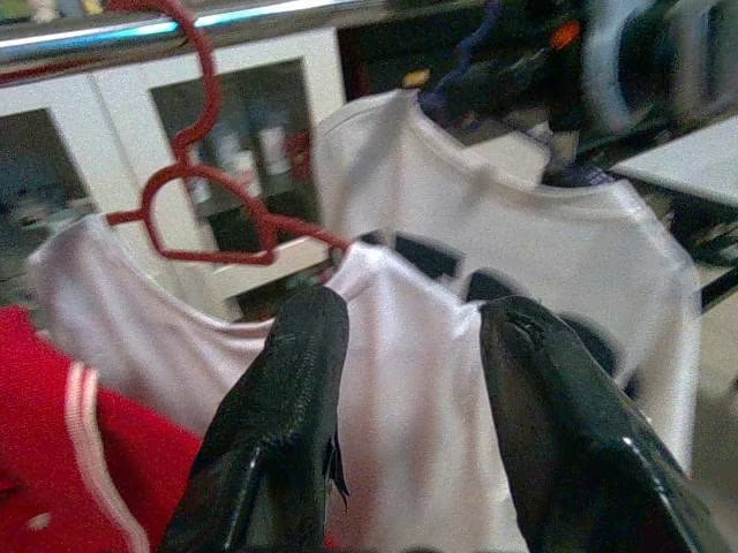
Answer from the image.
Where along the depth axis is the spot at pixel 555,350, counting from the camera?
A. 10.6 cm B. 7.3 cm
B

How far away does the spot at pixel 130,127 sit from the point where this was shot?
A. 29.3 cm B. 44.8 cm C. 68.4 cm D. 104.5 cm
C

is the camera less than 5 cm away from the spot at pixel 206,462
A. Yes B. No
B

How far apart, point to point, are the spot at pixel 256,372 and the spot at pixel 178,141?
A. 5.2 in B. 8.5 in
B

